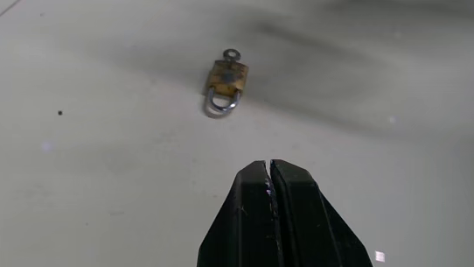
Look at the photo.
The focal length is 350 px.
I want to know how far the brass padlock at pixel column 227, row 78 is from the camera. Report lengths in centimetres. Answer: 21.9
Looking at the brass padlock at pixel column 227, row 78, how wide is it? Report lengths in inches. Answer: 0.9
